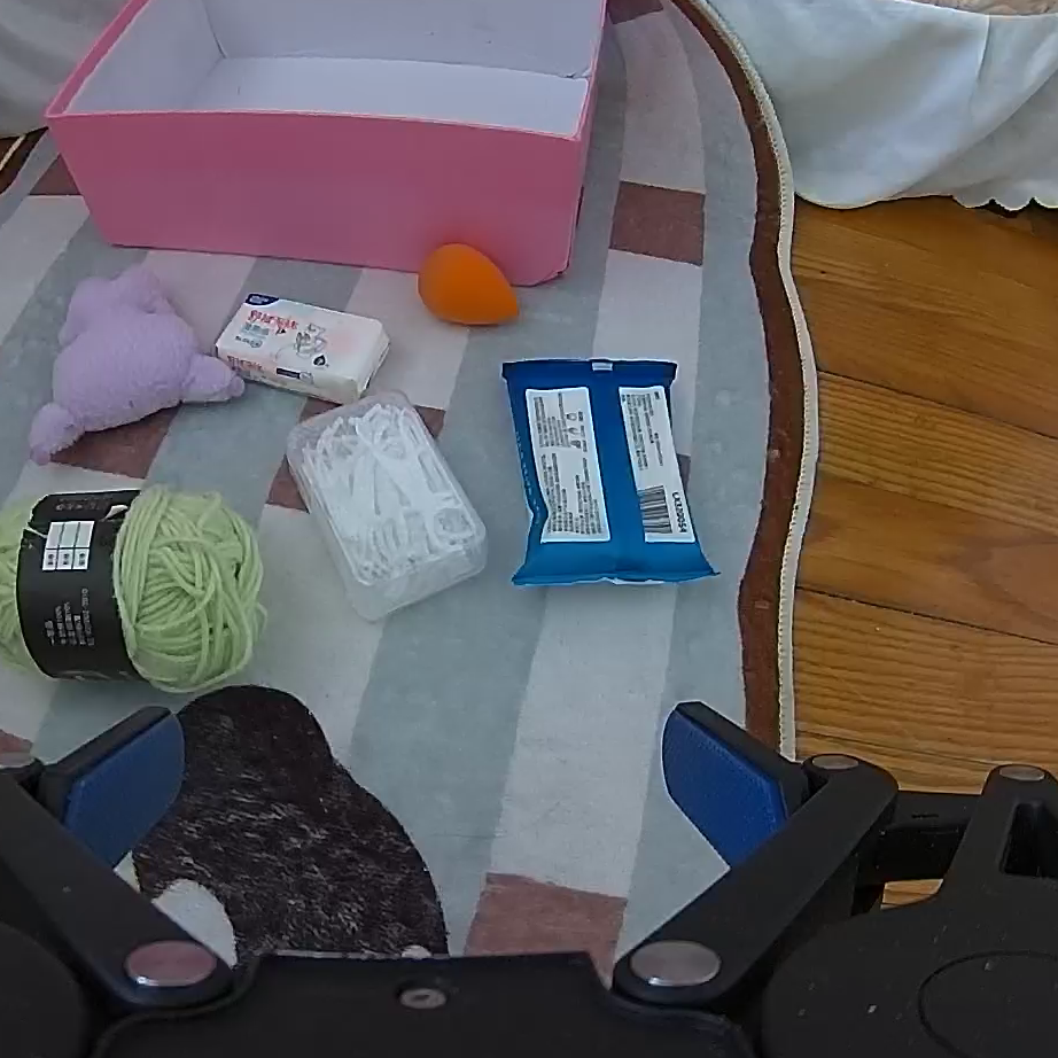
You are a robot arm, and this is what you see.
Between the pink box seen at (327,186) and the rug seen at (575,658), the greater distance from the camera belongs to the pink box.
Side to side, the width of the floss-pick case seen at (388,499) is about 6.0cm.
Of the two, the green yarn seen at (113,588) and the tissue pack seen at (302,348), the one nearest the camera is the green yarn.
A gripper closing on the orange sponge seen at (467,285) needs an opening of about 4.8cm.
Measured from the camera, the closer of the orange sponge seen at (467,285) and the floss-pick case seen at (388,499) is the floss-pick case.
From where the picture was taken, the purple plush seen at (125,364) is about 38.6cm away.
